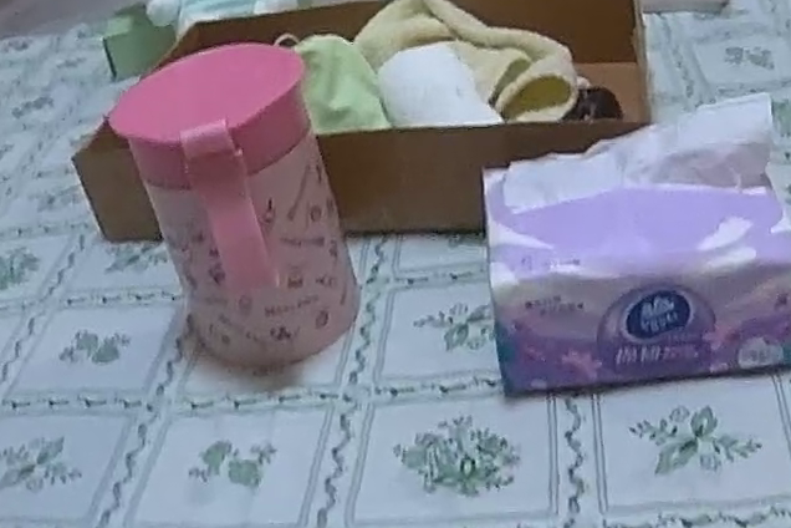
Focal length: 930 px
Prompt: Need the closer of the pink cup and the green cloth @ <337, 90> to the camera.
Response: The pink cup is in front.

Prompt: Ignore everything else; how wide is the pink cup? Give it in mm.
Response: 80 mm wide.

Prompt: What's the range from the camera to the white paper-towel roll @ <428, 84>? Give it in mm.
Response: Approximately 525 mm.

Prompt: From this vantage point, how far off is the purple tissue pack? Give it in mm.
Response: It's roughly 341 mm from the lens.

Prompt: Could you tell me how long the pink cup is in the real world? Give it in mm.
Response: Around 158 mm, longest side.

